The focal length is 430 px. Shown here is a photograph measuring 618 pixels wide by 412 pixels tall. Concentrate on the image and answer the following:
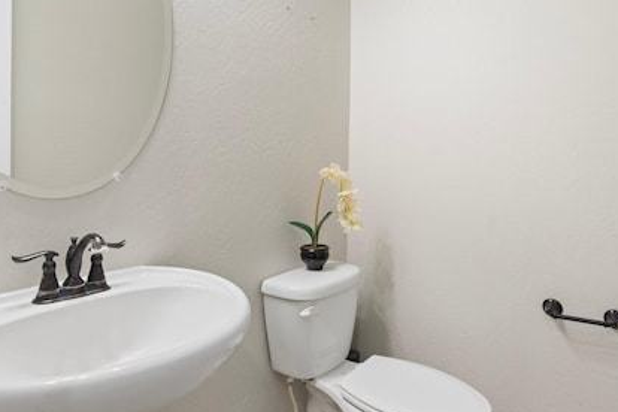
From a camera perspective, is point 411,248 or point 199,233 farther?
point 411,248

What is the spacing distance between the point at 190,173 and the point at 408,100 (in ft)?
2.87

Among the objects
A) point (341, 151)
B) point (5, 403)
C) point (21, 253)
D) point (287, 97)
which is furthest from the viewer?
point (341, 151)

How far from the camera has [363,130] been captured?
1.75 metres

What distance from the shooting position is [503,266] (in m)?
1.46

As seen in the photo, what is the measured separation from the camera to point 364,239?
1789 millimetres

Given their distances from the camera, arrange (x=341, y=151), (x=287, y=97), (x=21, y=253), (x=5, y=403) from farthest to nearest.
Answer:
(x=341, y=151)
(x=287, y=97)
(x=21, y=253)
(x=5, y=403)

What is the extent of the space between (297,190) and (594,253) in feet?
3.08

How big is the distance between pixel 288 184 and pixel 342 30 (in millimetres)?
697

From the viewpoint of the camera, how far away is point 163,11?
1.09 m

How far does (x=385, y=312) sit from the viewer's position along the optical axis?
176cm

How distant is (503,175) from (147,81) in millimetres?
1137

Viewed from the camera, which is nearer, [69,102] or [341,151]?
[69,102]

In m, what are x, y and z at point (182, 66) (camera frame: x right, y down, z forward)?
(-0.35, -0.39, 1.15)

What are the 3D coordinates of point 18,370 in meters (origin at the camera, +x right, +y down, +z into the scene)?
(-0.52, 0.29, 0.80)

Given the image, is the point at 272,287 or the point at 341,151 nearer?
the point at 272,287

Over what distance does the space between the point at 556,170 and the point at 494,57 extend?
417 mm

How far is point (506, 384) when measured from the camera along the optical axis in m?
1.50

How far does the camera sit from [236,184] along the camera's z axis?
1326mm

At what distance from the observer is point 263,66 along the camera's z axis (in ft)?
4.51

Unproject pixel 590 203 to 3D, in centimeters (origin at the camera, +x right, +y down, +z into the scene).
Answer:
(83, -1, 130)

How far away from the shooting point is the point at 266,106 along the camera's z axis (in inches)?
55.0

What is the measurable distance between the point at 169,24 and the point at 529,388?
155 cm
